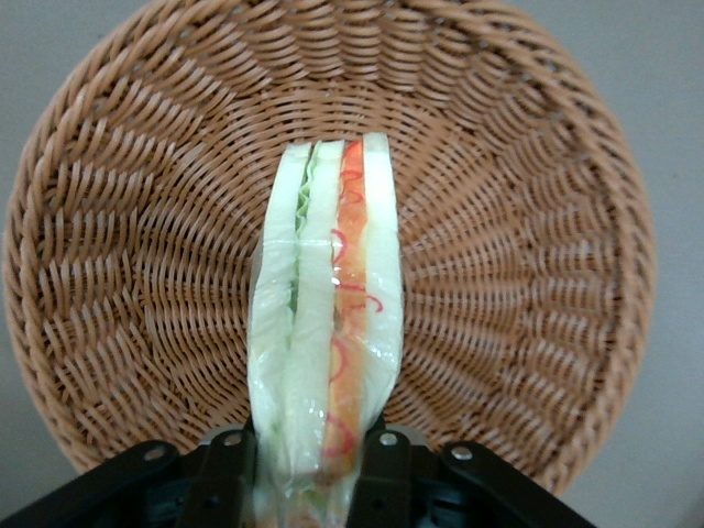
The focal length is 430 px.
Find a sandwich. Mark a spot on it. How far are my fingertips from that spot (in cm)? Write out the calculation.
Where the fingertips would meet: pixel (323, 406), depth ~ 16.3 cm
Sandwich: pixel (320, 329), depth ~ 13.8 cm
Ahead = object depth - fingertip depth = 13.8 - 16.3 = -2.5 cm
Right of the fingertips ~ 0.1 cm
Down from the fingertips ~ -3.3 cm
Straight-line distance = sqrt(ahead**2 + right**2 + down**2) = sqrt((-2.5)**2 + 0.1**2 + (-3.3)**2) = 4.1 cm
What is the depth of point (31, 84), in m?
0.223
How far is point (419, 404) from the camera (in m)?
0.245
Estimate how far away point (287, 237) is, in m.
0.152
